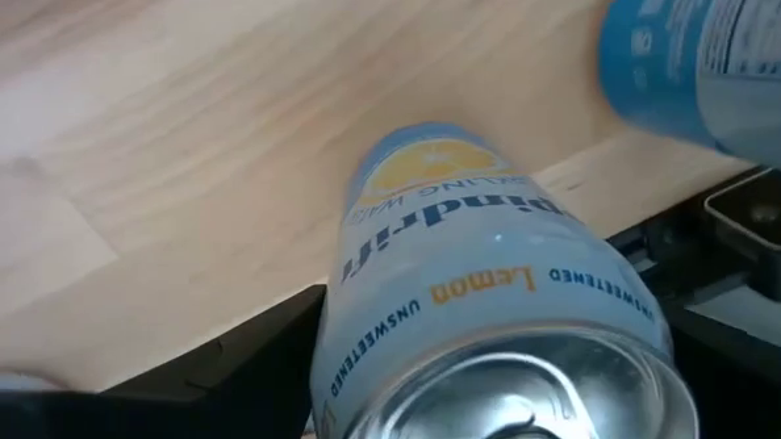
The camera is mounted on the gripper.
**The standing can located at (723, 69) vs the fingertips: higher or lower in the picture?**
In the picture, the standing can located at (723, 69) appears higher than the fingertips.

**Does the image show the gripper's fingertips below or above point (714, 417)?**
In the image, the gripper's fingertips are above point (714, 417).

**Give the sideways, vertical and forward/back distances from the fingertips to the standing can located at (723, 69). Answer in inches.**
Move 2.5 inches right, 2.2 inches up and 0.5 inches forward.

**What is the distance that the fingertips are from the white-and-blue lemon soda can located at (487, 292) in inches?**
1.9 inches.

